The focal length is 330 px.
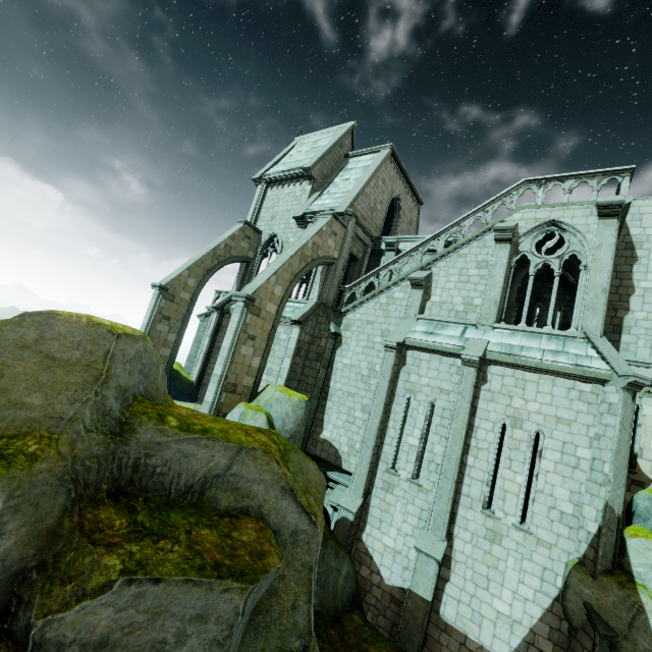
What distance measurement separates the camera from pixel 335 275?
17.5m

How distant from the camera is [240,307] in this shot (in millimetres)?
13203

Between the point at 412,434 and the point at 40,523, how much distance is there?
11158 mm

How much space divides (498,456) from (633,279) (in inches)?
418

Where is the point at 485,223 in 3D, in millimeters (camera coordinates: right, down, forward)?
(7023, -4510, 14359)

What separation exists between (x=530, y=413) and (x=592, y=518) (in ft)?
10.1

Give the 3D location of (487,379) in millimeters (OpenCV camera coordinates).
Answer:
(5808, 1924, 11727)

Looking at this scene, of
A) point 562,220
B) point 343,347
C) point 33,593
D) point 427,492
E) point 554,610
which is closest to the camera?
point 33,593

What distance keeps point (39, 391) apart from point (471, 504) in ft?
39.6

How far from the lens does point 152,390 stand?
6859mm

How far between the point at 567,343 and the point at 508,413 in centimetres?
310

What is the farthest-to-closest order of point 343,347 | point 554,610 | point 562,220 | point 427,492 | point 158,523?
point 343,347 → point 562,220 → point 427,492 → point 554,610 → point 158,523

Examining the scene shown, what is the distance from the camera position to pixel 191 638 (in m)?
4.00

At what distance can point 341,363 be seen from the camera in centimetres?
1647

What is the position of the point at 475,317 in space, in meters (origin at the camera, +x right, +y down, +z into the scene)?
(6.20, -0.36, 13.55)

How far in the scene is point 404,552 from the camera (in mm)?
11461

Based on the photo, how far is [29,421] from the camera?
15.0ft

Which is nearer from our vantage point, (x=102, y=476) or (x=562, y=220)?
(x=102, y=476)

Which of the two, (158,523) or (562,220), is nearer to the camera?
(158,523)

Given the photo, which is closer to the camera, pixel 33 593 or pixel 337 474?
pixel 33 593

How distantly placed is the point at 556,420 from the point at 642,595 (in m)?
4.38

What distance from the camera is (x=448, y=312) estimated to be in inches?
560

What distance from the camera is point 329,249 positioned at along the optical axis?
17.0 m
